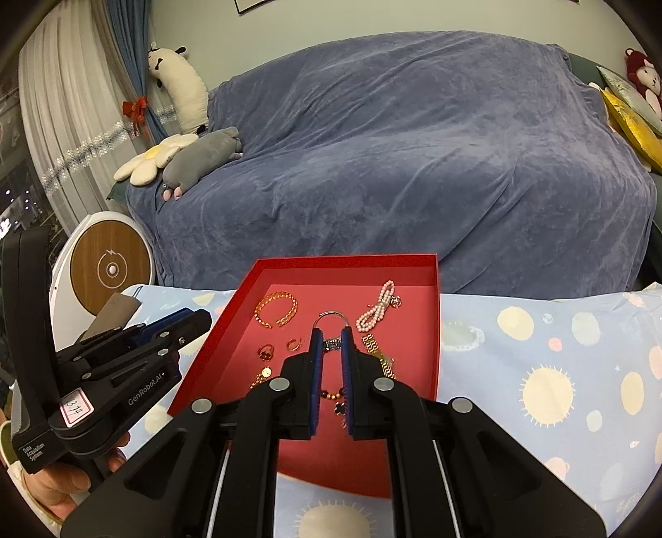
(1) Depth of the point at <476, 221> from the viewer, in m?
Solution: Somewhere near 0.576 meters.
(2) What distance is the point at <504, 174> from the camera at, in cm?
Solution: Depth: 51.7 centimeters.
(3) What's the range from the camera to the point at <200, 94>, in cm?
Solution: Close to 123.0 centimeters.
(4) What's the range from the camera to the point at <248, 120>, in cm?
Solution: Depth: 116.4 centimeters.
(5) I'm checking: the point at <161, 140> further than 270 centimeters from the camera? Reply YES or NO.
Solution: NO.
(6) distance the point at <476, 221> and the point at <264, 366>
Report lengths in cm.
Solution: Best guess: 59.5 centimeters.
